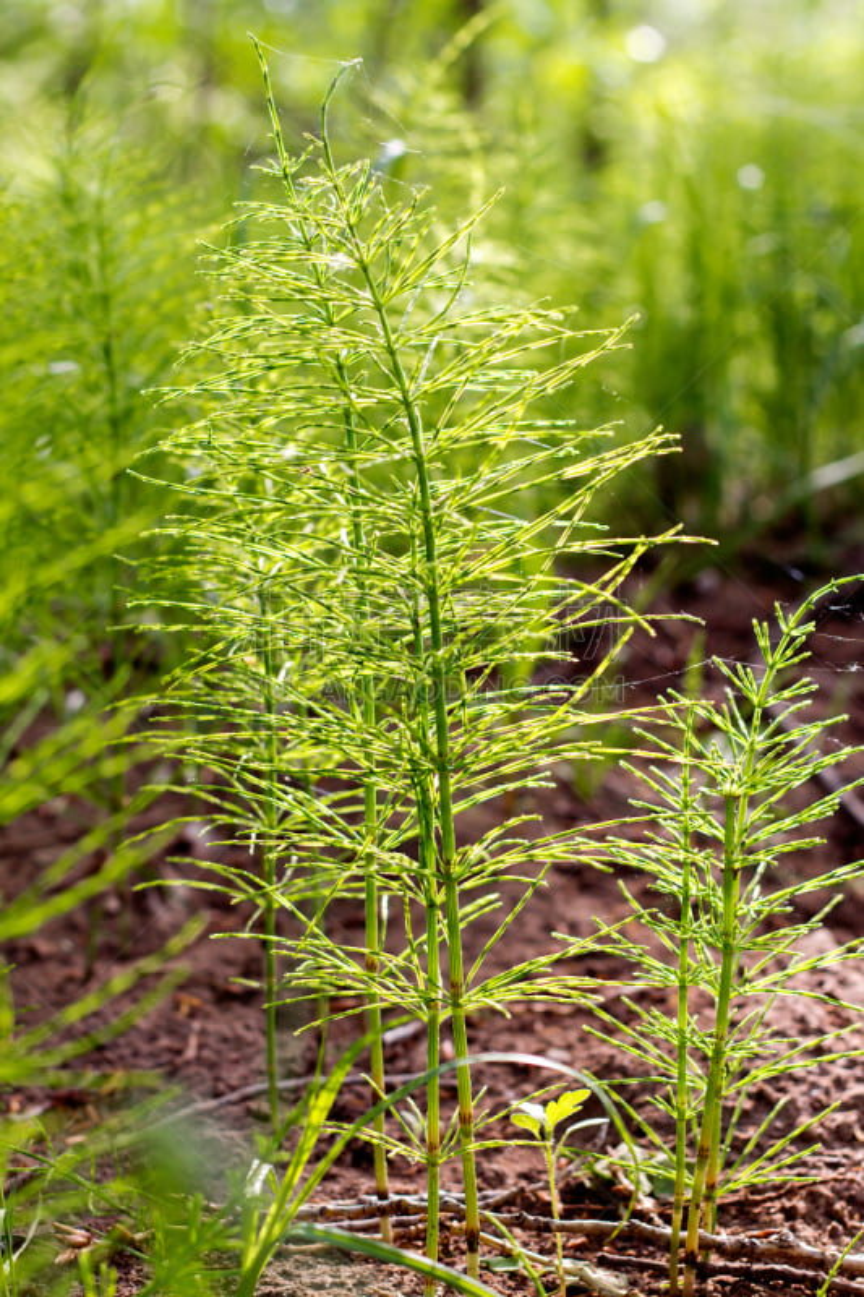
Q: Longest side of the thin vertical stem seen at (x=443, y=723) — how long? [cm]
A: approximately 36.7 cm
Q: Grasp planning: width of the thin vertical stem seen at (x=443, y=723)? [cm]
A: approximately 0.4 cm
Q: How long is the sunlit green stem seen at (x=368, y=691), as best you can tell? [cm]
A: approximately 41.4 cm
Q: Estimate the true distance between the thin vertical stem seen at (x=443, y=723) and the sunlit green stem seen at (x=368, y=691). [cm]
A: approximately 5.8 cm
